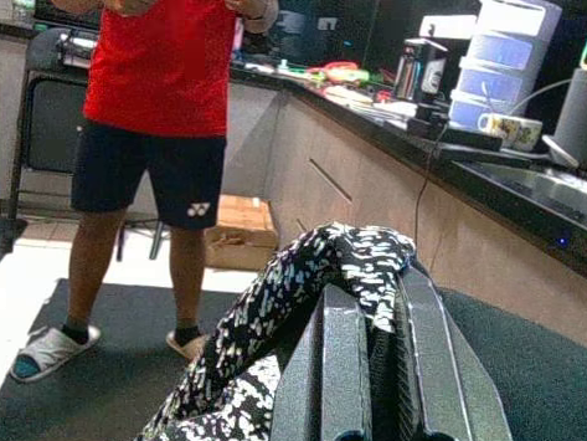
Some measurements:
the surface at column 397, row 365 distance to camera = 3.2 in
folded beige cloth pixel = not in the image
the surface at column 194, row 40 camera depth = 42.1 in
